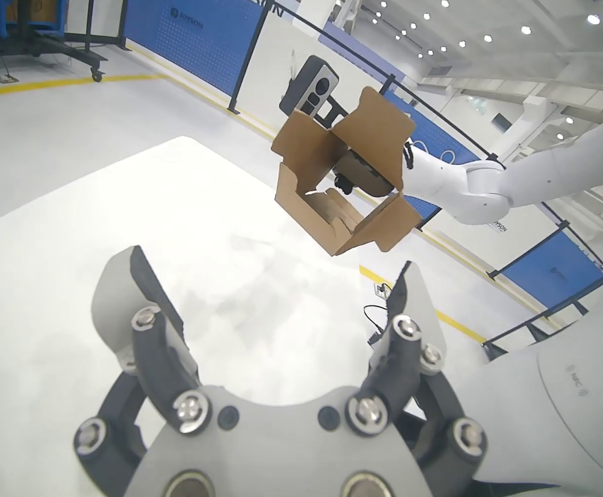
- 3D dist the spot at pixel x=241, y=131 to the carton at x=320, y=164 (centimetres): 274
- the carton at x=320, y=164 distance from lens (centimetres): 24
- the spot at pixel x=175, y=45 farther than the spot at pixel x=414, y=316 by (centimetres): 242
